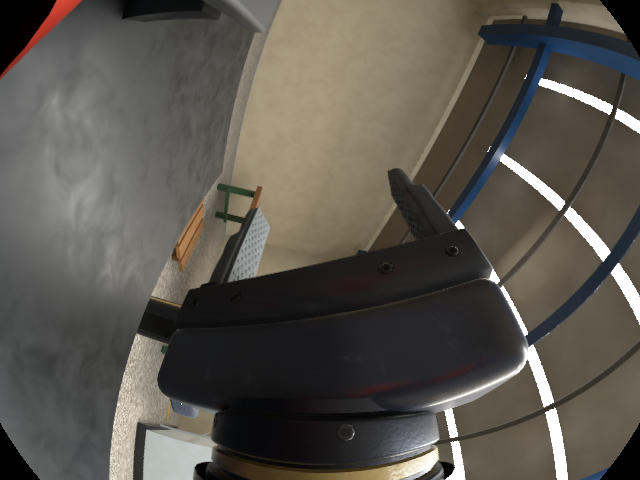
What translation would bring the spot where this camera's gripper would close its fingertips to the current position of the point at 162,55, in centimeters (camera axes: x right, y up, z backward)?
(-21.8, 22.4, -1.9)

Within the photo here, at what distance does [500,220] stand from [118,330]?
13.862ft

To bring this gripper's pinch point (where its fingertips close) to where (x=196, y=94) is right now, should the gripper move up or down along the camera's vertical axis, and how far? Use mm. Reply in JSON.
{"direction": "up", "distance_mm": 267}

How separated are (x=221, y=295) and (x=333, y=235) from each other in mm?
6655

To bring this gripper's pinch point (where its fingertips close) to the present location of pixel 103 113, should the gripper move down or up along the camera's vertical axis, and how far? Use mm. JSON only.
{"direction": "up", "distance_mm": 106}

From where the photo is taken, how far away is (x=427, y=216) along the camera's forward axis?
90mm

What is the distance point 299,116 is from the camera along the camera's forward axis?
14.273 ft

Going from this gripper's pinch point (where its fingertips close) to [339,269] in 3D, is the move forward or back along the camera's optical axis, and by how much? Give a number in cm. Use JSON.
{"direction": "back", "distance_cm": 8.7}

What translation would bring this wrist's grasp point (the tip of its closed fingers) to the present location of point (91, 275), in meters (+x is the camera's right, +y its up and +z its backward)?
(-0.285, -0.072, -0.014)

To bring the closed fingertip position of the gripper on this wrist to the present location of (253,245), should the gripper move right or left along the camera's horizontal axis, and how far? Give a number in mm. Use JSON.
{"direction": "left", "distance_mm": 45}

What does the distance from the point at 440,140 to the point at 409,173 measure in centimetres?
124.7

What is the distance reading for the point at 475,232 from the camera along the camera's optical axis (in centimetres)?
332.4

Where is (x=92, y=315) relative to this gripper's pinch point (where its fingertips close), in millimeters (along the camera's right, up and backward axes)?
(-297, -125, -12)

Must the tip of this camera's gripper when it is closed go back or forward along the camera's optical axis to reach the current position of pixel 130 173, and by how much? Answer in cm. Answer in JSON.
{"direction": "forward", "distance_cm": 6.8}

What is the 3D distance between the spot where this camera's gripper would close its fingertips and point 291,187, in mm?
5602

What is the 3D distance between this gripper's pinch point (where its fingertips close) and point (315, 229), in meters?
6.373

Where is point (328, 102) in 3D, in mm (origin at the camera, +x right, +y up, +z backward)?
(184, 2970, -4168)

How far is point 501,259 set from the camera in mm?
2690

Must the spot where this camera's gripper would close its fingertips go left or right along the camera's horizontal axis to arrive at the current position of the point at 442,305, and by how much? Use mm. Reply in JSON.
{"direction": "right", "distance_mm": 26}

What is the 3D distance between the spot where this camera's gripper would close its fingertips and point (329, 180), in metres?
5.532
